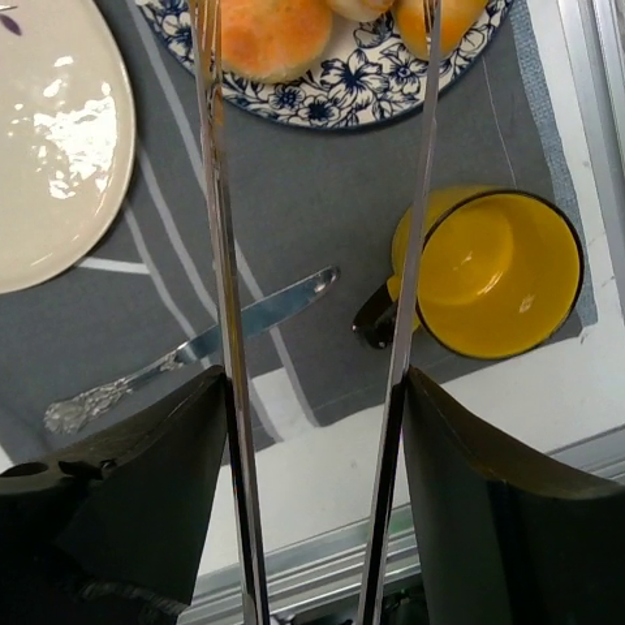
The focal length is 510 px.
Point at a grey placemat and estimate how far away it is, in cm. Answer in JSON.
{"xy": [310, 222], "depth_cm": 32.1}
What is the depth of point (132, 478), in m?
0.08
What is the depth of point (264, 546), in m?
0.40
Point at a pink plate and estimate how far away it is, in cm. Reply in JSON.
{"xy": [11, 143], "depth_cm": 29.1}
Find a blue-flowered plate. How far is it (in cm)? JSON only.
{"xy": [349, 91], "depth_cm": 29.0}
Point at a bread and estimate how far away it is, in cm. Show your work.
Location: (274, 26)
Edge pixels: (222, 41), (327, 41)
Apparent size = 327 - 222 = 105 px
True size ≈ 5.3 cm
Distance from the camera = focal length * true size / apparent size = 510 * 5.3 / 105 = 25.7 cm
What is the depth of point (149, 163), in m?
0.30
